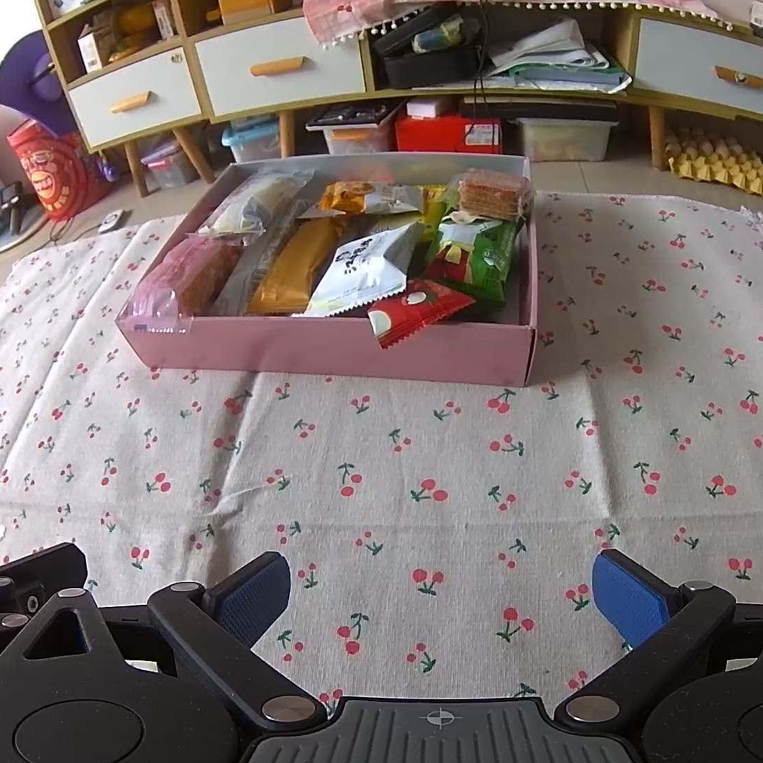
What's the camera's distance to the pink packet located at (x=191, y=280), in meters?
approximately 0.274m

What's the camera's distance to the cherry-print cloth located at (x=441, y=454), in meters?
approximately 0.261m

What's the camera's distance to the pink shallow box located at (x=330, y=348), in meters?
approximately 0.274m

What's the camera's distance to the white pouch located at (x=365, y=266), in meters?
approximately 0.267m

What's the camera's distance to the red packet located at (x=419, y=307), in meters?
approximately 0.248m

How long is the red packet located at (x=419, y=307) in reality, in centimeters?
approximately 4.5cm

